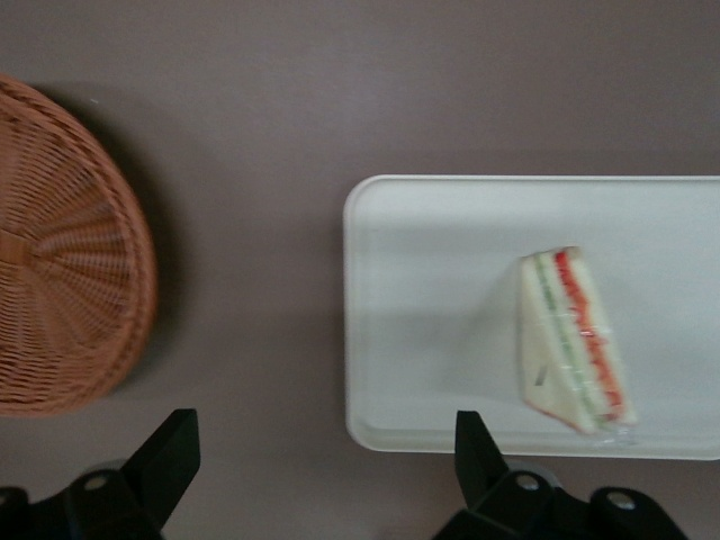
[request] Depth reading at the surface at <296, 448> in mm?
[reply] ~444 millimetres
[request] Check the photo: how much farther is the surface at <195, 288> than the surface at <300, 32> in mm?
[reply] ~62 millimetres
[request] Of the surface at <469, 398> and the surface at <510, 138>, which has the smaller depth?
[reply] The surface at <510, 138>
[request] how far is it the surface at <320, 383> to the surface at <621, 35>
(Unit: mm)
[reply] ~383 millimetres
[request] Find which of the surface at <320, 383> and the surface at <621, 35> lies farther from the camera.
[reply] The surface at <320, 383>
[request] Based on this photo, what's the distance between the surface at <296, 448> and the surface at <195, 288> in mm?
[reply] ~190 millimetres
